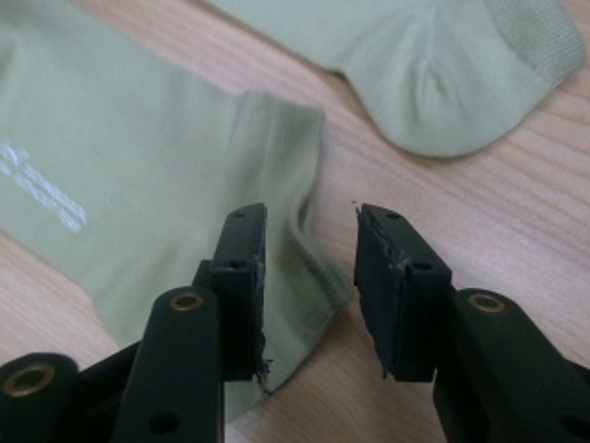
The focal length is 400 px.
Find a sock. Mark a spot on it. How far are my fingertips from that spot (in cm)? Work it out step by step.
Where the fingertips would meet: at (303, 244), depth ≈ 11.2 cm
Sock: at (106, 155), depth ≈ 13.3 cm
Ahead = object depth - fingertip depth = 13.3 - 11.2 = 2.1 cm
Right of the fingertips ≈ -6.4 cm
Down from the fingertips ≈ -2.8 cm
Straight-line distance = √(ahead² + right² + down²) = √(2.1² + (-6.4)² + (-2.8)²) = 7.3 cm
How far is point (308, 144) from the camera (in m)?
0.126
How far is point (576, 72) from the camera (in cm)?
13.8
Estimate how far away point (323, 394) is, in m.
0.113
